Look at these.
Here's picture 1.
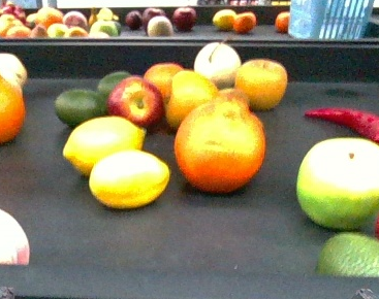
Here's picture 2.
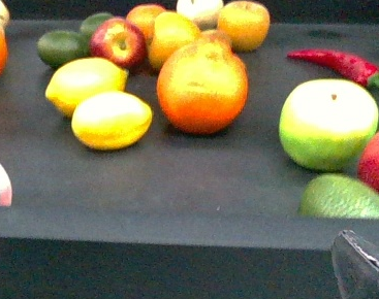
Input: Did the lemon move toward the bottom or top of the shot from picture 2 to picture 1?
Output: bottom
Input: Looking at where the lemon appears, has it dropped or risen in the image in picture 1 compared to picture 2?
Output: dropped
